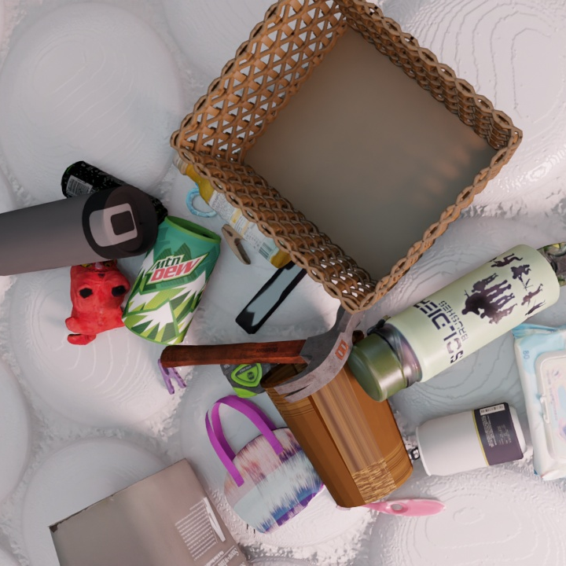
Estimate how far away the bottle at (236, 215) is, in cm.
86.6
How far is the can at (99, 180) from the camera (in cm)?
91.9
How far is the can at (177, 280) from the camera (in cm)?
89.2
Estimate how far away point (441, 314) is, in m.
0.727
